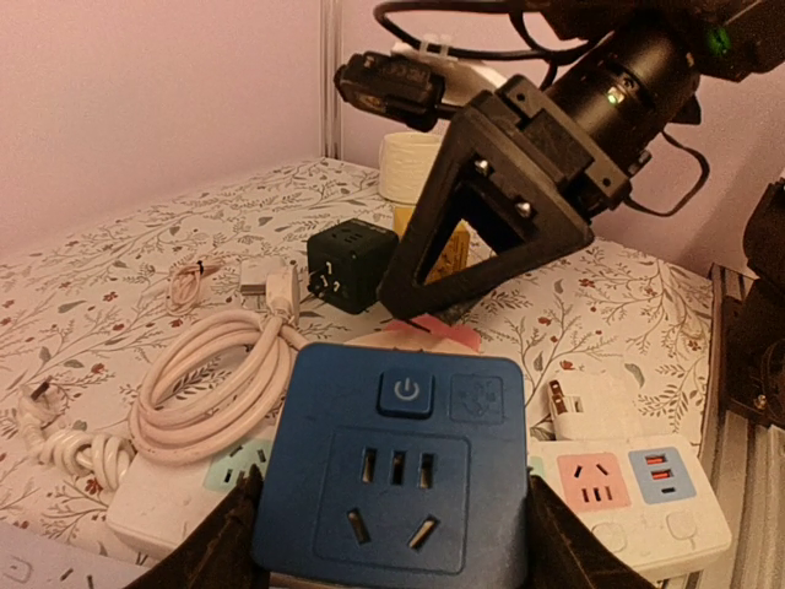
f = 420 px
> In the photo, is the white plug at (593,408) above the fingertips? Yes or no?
Yes.
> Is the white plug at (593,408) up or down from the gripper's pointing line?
Down.
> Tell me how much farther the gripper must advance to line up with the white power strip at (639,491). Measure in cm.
About 4 centimetres.
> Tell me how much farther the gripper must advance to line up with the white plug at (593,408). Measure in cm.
About 11 centimetres.
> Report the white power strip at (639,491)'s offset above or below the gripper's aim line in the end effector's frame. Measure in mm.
71 millimetres down.
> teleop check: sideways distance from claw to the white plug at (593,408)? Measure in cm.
13 centimetres right.
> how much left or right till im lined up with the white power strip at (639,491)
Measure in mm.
121 millimetres right.
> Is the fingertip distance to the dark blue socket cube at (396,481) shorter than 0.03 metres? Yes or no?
Yes.
